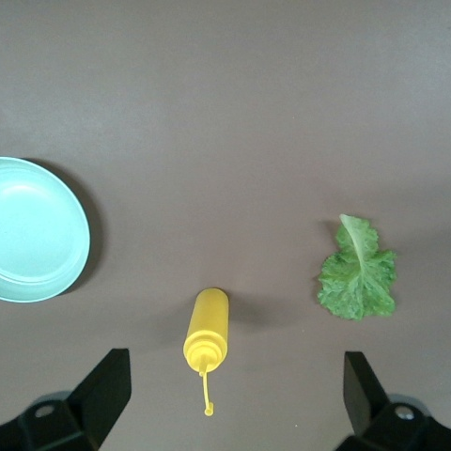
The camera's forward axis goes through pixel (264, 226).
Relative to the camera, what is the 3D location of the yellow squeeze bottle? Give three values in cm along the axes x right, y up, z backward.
(-6.4, -12.8, -38.4)
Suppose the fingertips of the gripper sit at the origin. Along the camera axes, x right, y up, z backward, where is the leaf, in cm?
(13.9, -1.0, -33.9)
